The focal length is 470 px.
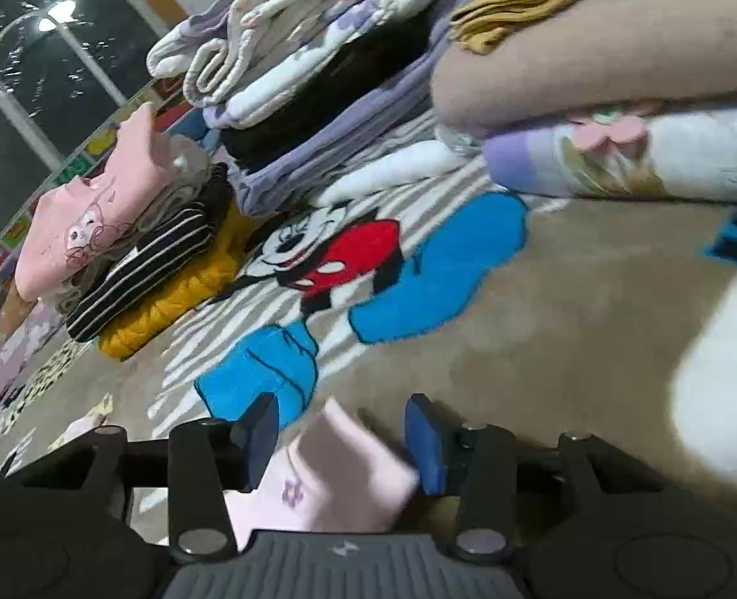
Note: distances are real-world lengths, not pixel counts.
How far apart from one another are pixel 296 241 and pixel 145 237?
0.142 meters

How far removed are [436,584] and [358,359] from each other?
15.1 centimetres

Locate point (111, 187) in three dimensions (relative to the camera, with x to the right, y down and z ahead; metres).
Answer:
(-0.243, -0.106, 0.394)

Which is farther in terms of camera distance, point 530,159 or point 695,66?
point 530,159

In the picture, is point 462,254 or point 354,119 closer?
point 462,254

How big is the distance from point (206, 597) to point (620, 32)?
0.563ft

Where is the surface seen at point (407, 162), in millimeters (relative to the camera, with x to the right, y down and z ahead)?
(28, -96, 322)

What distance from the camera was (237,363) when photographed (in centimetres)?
27.9

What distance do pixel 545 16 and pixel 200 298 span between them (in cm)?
37.3

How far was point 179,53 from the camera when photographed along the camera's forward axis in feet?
1.062

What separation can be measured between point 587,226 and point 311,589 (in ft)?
0.521

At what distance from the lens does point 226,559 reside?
0.054 m

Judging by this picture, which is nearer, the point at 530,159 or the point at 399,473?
the point at 399,473

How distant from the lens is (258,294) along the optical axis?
35.5 cm

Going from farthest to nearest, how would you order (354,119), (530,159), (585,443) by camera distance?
(354,119)
(530,159)
(585,443)

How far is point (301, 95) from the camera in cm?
32.8

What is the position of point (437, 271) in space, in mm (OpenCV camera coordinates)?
(31, -12, 209)

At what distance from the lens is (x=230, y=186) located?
452mm

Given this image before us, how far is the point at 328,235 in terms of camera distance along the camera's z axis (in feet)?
1.141

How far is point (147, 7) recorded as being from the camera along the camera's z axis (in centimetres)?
139.1

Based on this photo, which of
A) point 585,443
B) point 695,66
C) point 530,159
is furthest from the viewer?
point 530,159

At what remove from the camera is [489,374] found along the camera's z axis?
0.147m

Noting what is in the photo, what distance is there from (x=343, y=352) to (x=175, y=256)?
0.247 m
